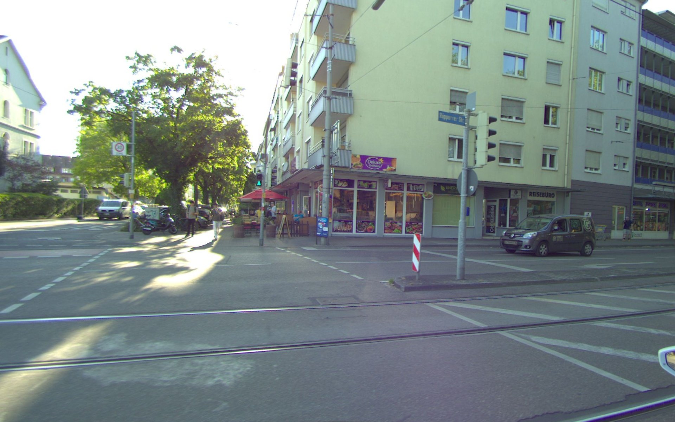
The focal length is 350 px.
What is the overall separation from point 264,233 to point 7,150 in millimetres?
37435

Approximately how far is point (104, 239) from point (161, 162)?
6484 millimetres

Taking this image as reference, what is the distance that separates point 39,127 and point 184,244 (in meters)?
44.6

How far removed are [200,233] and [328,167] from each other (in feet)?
24.3

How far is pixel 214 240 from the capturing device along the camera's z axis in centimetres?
1520

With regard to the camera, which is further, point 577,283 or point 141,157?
point 141,157

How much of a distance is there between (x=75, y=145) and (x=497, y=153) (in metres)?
56.9

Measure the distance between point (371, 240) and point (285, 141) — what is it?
1738 centimetres

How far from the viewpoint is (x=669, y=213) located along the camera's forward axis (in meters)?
29.7

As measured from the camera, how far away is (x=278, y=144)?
38.2 meters

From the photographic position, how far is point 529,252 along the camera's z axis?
48.7 feet

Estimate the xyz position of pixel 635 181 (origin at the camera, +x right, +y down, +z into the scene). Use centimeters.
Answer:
(2330, -243, 2726)

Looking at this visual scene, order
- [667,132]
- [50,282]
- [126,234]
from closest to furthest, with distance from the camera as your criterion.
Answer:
[50,282]
[126,234]
[667,132]

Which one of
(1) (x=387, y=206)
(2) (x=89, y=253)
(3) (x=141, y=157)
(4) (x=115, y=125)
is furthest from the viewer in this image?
(1) (x=387, y=206)

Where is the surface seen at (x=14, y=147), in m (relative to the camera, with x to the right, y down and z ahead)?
(-36.16, -7.09, 38.46)

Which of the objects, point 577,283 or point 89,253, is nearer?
point 577,283

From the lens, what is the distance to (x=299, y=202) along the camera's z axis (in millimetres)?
25250

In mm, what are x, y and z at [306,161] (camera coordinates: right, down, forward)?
(-2055, -3052, 21281)

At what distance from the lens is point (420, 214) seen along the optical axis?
2038 cm

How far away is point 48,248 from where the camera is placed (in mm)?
10636

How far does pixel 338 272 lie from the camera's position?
8273 mm

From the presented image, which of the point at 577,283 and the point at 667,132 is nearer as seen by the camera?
the point at 577,283

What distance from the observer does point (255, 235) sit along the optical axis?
17.5m
